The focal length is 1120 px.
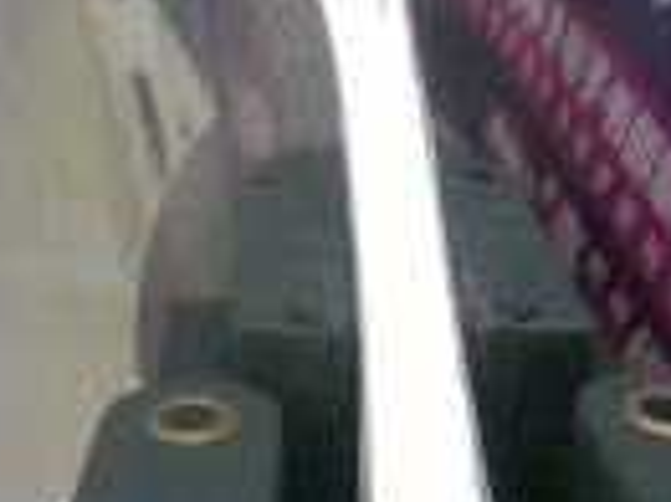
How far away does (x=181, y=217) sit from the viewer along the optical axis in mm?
250

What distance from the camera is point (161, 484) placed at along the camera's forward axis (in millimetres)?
65

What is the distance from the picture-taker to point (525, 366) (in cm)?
8.1

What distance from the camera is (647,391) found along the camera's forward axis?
7.5cm

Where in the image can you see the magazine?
[320,58]

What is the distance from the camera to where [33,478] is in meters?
0.349

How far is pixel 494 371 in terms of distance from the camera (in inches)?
3.19

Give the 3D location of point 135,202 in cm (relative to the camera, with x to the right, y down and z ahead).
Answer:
(-6.7, -1.7, 37.1)

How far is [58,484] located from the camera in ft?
1.200

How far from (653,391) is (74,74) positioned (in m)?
0.275

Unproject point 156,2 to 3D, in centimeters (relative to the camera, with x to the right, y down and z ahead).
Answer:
(-5.2, -7.2, 31.4)

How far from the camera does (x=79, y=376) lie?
0.366 meters
